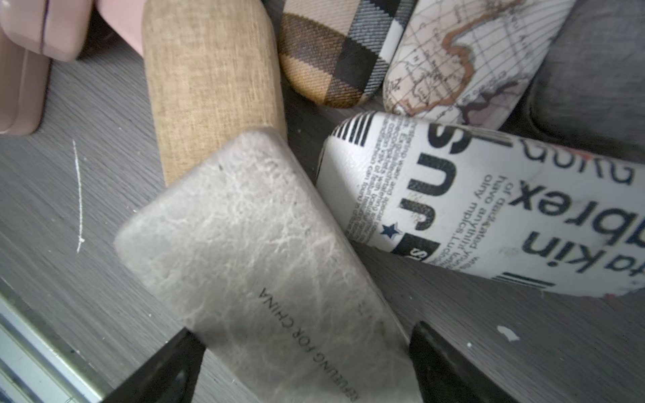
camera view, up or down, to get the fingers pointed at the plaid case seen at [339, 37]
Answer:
up
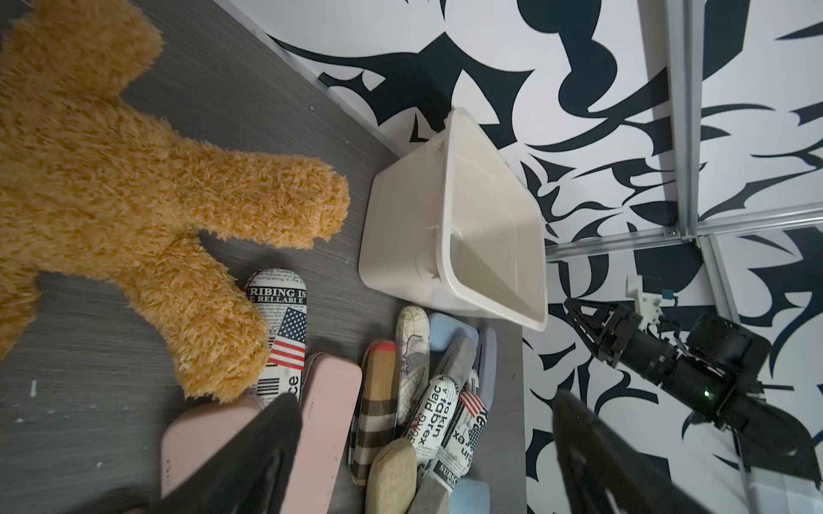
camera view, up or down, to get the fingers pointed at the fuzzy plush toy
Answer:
up
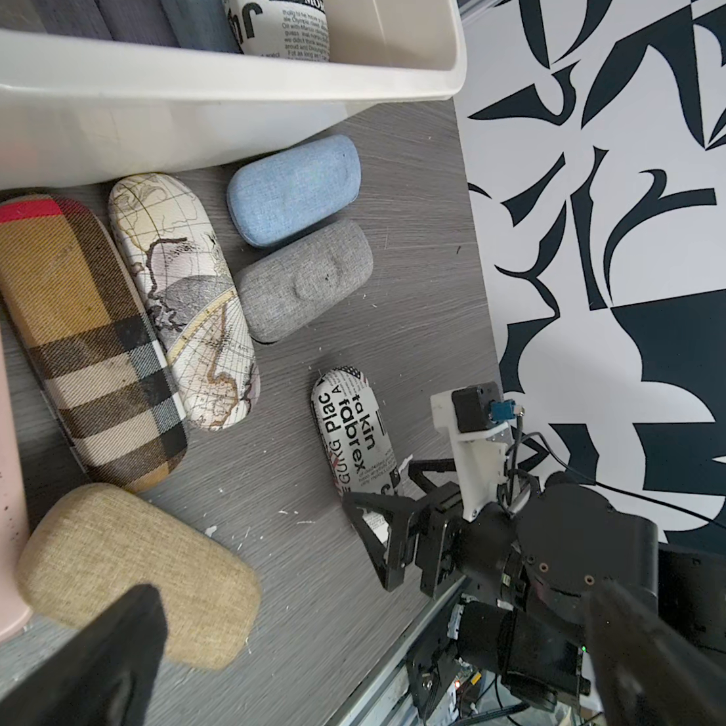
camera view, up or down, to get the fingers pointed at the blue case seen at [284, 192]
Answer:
up
